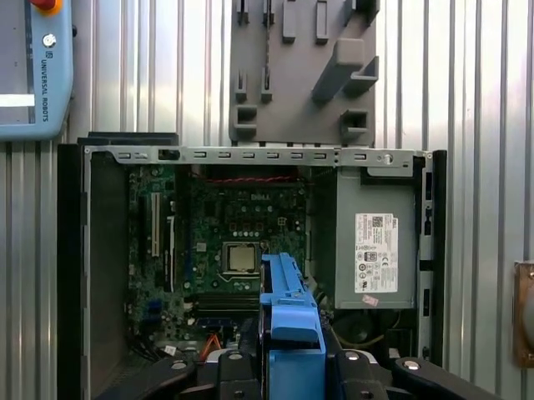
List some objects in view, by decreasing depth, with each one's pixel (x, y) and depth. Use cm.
- brown wooden block: [524, 271], 47.7 cm
- green motherboard: [192, 236], 45.5 cm

